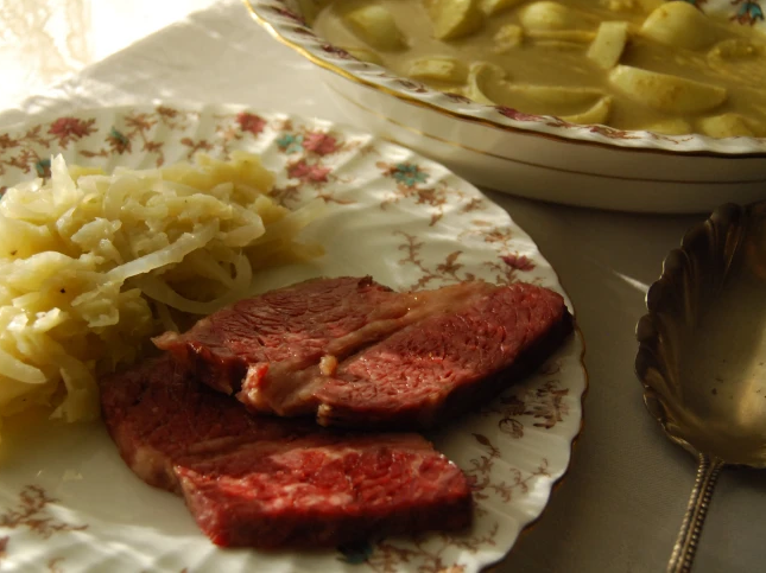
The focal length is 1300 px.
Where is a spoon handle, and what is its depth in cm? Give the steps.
Pixel: (695, 515)
Opposite edges: (677, 572), (713, 458)
Size in the image = sqrt((713 - 677)^2 + (572 - 458)^2) = 120 px
Physical size ≈ 3.2 cm
Depth = focal length * physical size / size in the image = 1300 * 3.2 / 120 = 34.7 cm
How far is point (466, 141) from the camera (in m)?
0.464
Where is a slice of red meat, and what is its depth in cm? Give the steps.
Pixel: (373, 349)
Opposite edges: (159, 345), (569, 331)
Size in the image = sqrt((569 - 159)^2 + (345 - 331)^2) = 410 px
Physical size ≈ 12.4 cm
Depth = focal length * physical size / size in the image = 1300 * 12.4 / 410 = 39.3 cm
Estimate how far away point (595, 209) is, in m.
0.488
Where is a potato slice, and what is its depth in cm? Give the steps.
Pixel: (666, 90)
Opposite edges: (608, 78), (723, 101)
Size in the image = sqrt((723 - 608)^2 + (101 - 78)^2) = 117 px
Physical size ≈ 4.6 cm
Depth = focal length * physical size / size in the image = 1300 * 4.6 / 117 = 51.1 cm
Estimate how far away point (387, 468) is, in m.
0.359
